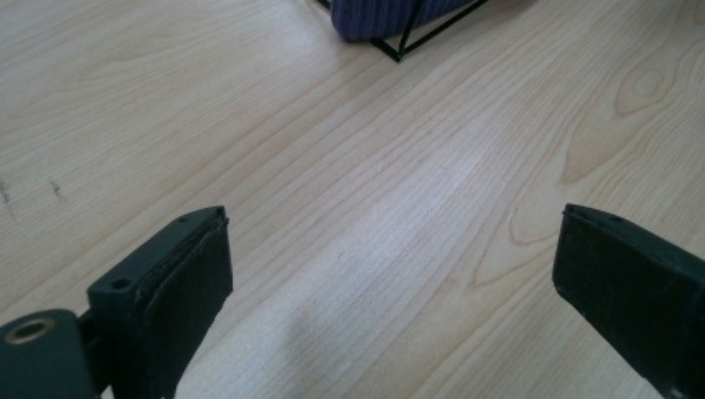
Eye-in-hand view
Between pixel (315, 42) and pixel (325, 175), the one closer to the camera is pixel (325, 175).
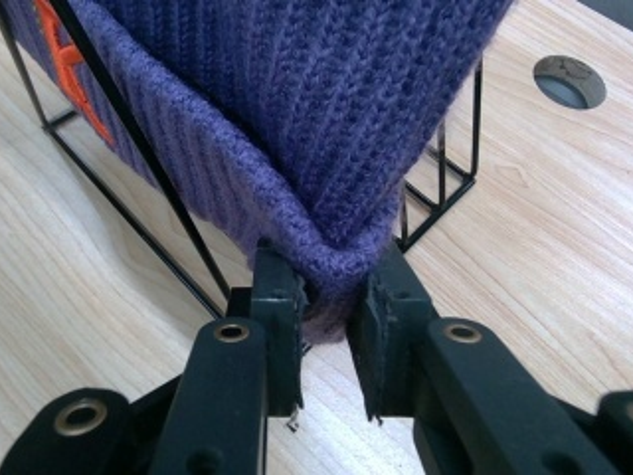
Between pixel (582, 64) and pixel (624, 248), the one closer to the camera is pixel (624, 248).
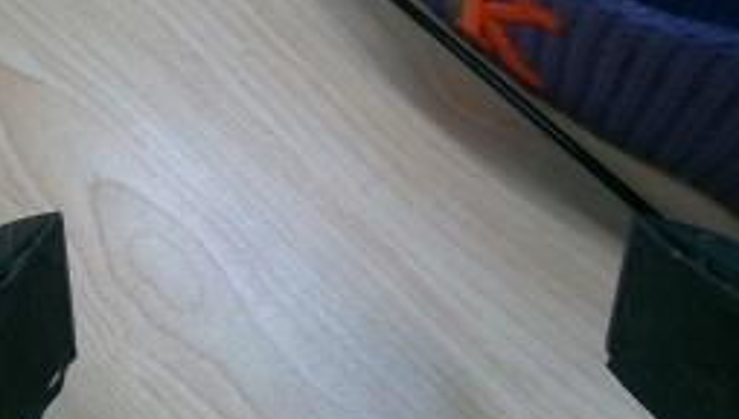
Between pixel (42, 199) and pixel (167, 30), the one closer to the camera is pixel (42, 199).
